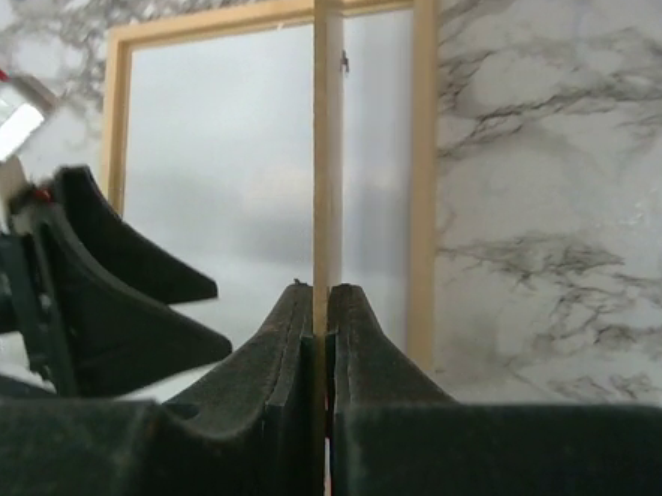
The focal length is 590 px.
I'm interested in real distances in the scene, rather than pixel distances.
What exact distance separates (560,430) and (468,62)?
1.492 ft

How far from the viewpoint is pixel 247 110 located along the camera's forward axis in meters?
0.535

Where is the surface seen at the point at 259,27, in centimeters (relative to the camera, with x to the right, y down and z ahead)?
(-6.5, -20.1, 52.9)

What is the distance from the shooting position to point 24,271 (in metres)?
0.291

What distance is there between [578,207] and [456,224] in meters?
0.090

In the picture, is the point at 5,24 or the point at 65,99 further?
the point at 5,24

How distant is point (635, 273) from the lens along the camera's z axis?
396 mm

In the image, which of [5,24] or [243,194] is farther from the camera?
[5,24]

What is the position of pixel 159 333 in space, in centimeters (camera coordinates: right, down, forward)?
(-8.8, 4.4, 30.8)

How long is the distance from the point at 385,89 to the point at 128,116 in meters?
0.276

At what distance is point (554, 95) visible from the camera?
1.382ft

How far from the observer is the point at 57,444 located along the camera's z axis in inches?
1.31

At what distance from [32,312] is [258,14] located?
341mm

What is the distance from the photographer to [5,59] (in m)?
0.681

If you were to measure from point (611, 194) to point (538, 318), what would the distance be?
10.2 centimetres

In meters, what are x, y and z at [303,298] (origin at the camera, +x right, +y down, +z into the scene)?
(-0.006, 0.011, 0.128)

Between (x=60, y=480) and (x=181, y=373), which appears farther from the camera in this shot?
(x=181, y=373)

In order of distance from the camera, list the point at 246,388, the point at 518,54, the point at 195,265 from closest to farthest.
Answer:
the point at 246,388, the point at 518,54, the point at 195,265

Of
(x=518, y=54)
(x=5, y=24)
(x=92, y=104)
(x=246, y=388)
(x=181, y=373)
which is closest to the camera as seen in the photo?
(x=246, y=388)

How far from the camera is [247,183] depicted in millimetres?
532

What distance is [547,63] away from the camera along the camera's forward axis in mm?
424

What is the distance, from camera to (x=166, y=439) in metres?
0.034

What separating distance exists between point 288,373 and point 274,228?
1.423 feet
